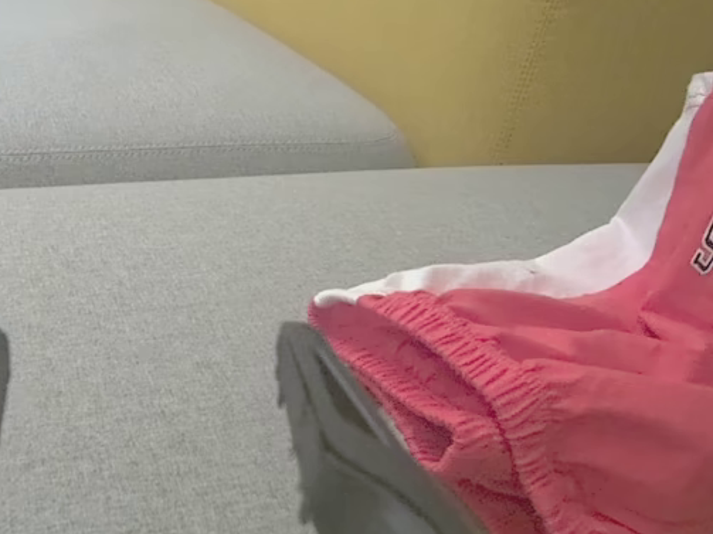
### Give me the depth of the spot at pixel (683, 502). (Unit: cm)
~25.1 cm

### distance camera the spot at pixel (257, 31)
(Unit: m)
~1.046 m

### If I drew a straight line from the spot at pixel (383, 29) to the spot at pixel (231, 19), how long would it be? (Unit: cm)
~32.0 cm

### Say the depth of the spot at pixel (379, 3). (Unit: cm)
~91.6 cm

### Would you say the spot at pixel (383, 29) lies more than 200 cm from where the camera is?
no

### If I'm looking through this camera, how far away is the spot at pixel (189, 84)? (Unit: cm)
~73.2 cm

